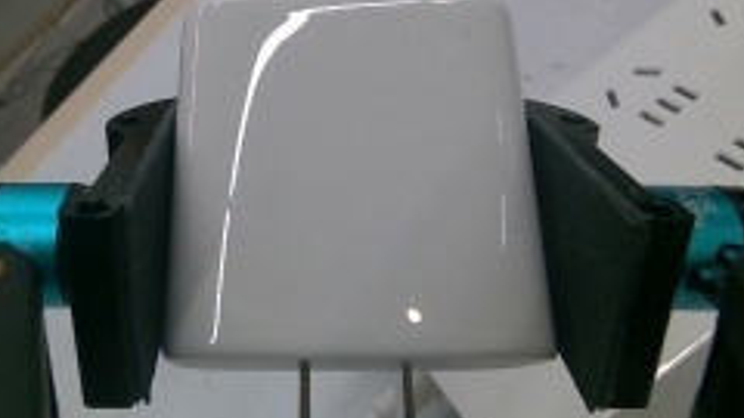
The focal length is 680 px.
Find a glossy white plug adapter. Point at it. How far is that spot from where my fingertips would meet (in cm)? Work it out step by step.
Where the fingertips would meet: pixel (342, 189), depth ≈ 11.4 cm
Glossy white plug adapter: pixel (354, 230), depth ≈ 7.6 cm
Ahead = object depth - fingertip depth = 7.6 - 11.4 = -3.8 cm
Right of the fingertips ≈ -0.2 cm
Down from the fingertips ≈ 0.2 cm
Distance = √(ahead² + right² + down²) = √((-3.8)² + (-0.2)² + 0.2²) = 3.8 cm
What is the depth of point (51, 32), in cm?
228.7
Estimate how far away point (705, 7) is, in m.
0.210
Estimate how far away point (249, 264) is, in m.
0.077
